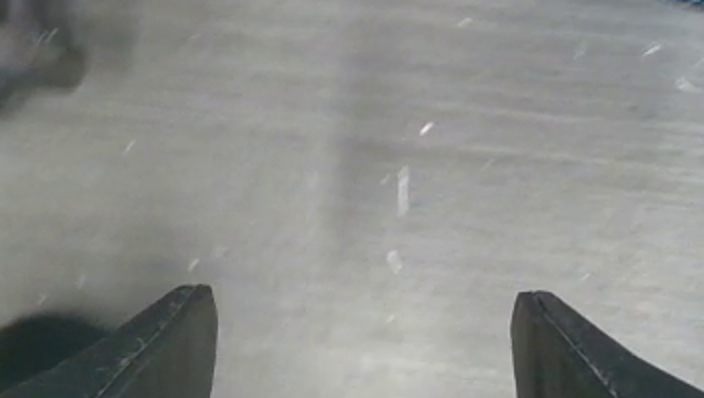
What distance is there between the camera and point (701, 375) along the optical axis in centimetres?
32.2

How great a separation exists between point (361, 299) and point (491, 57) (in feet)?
0.338

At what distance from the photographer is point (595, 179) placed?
319 millimetres

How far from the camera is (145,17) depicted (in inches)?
12.92

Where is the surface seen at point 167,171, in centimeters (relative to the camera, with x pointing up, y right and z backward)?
(1.1, -7.0, -33.3)

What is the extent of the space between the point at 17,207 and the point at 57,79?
0.077 m

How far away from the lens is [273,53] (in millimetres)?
325

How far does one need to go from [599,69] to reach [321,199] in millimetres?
113

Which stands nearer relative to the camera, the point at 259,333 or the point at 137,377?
the point at 137,377

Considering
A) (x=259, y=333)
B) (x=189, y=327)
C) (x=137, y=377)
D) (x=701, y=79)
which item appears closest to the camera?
(x=137, y=377)

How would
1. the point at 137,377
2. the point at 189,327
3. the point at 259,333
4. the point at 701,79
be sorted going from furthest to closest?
1. the point at 259,333
2. the point at 701,79
3. the point at 189,327
4. the point at 137,377

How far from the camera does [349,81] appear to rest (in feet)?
1.062

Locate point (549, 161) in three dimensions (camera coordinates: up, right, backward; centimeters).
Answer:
(1.4, 7.3, -31.9)

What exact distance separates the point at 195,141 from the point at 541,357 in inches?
8.93

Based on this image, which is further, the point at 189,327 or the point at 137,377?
the point at 189,327

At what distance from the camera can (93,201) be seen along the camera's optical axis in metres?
0.337

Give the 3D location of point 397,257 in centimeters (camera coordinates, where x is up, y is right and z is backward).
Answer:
(-2.2, 1.7, -32.8)

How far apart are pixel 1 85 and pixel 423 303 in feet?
0.575

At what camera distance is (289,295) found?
0.333 meters

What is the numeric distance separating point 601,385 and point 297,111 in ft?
0.789

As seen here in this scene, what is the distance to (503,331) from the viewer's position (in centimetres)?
32.7

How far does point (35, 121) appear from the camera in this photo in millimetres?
336
